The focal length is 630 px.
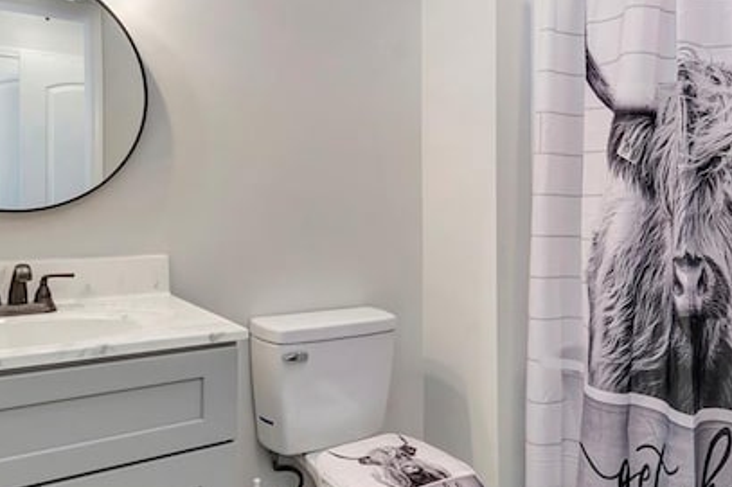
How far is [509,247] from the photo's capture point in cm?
199

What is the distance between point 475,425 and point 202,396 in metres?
1.08

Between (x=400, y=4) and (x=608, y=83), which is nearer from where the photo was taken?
(x=608, y=83)

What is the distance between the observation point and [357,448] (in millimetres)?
1813

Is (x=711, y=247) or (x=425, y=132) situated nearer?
(x=711, y=247)

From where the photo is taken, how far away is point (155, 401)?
1.23m

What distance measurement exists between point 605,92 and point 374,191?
2.57 ft

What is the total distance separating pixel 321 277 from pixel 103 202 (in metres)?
0.70

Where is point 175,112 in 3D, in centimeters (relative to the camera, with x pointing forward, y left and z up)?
(174, 53, 37)

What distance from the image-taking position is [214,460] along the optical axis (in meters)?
1.30

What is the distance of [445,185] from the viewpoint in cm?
215

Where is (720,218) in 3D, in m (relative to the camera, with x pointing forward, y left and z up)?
(1.54, -0.86, 0.06)

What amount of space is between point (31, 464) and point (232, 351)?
1.32ft

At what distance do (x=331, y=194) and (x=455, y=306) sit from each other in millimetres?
558

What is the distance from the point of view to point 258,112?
6.18ft

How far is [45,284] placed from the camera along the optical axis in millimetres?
1550

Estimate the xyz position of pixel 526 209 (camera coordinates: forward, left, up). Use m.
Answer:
(2.01, -0.51, 0.11)

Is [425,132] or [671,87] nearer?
[671,87]

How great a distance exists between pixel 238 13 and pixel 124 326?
38.2 inches

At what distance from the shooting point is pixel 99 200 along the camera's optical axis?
1652mm

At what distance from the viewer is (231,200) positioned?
1854mm
